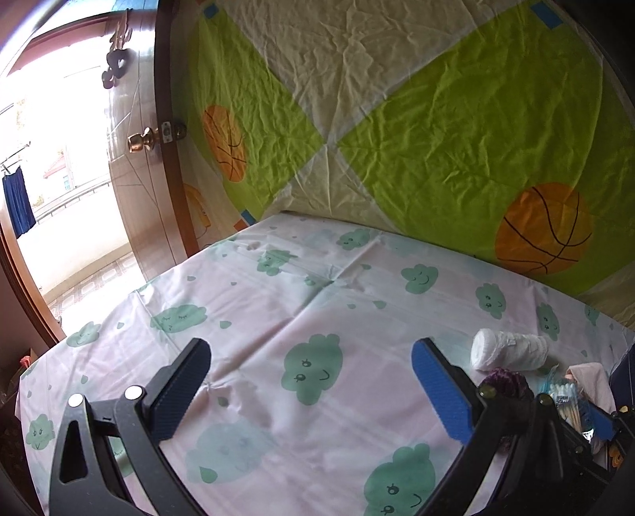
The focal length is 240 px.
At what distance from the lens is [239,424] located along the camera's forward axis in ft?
0.456

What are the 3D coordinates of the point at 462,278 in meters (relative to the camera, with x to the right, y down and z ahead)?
(0.195, 0.009, 0.267)

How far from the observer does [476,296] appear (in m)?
0.236

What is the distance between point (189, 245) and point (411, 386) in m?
0.629

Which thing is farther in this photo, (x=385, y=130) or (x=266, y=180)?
(x=266, y=180)

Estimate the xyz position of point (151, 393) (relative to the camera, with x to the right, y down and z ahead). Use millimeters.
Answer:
(-56, 43, 63)

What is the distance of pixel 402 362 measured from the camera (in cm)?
17.8

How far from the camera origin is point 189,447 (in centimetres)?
11.9

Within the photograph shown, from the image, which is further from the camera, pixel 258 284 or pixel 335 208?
pixel 335 208

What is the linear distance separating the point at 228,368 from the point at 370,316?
13.7 centimetres

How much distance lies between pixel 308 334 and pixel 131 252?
291.2cm

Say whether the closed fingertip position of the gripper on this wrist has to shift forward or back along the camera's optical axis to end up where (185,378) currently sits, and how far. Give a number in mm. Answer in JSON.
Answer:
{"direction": "back", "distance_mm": 49}

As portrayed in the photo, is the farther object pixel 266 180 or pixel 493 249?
pixel 266 180

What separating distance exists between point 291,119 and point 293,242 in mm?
190

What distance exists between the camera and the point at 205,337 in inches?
8.14

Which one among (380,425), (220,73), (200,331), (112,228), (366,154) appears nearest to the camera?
(380,425)

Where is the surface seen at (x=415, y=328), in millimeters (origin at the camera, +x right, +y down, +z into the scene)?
(98, 53, 207)

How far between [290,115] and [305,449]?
1.295ft

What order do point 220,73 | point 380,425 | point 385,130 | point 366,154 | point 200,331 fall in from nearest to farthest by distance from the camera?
point 380,425, point 200,331, point 385,130, point 366,154, point 220,73

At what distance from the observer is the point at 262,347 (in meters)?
0.198

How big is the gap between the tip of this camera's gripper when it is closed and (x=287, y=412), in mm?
67

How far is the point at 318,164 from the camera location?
33.5 cm

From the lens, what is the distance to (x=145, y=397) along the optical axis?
0.200 ft

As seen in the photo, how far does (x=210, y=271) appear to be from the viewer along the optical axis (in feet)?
0.991

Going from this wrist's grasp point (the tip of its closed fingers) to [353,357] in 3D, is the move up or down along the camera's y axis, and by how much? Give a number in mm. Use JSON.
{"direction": "down", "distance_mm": 35}

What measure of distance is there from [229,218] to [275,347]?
0.476m

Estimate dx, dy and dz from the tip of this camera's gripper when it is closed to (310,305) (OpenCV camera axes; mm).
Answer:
(0, -1, 109)
